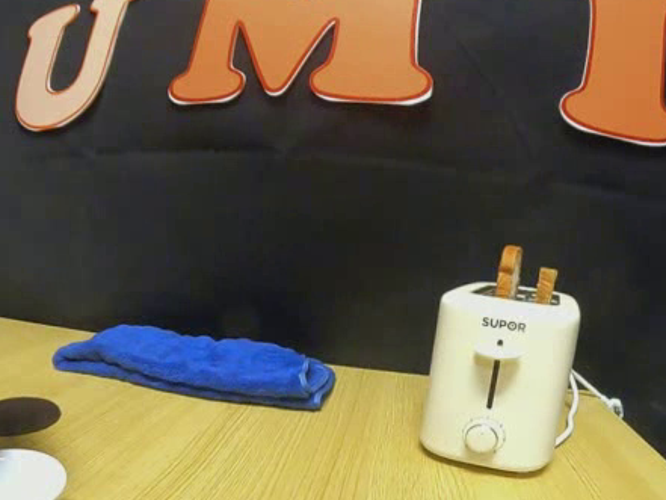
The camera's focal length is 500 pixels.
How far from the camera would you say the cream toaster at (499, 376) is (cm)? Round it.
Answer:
36 centimeters.
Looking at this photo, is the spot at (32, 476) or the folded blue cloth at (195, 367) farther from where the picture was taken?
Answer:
The folded blue cloth at (195, 367).
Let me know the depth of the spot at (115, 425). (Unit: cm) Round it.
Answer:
41 centimeters.
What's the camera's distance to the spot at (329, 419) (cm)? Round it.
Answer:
47 centimeters.
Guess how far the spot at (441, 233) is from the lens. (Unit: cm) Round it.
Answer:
57 centimeters.
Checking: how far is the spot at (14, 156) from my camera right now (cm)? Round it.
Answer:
71 centimeters.
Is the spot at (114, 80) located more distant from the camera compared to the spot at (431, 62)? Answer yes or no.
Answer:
Yes.
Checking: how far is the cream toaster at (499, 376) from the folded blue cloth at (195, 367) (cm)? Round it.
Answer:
34 centimeters.
